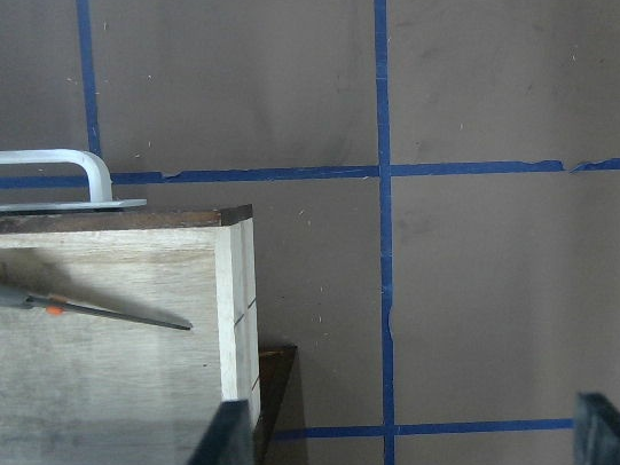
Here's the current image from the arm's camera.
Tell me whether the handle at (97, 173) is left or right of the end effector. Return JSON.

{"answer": "left"}

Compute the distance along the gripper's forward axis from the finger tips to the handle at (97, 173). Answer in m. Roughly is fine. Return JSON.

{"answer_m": 0.15}

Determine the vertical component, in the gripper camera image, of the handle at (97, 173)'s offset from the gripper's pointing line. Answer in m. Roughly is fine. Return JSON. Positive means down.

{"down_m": -0.07}

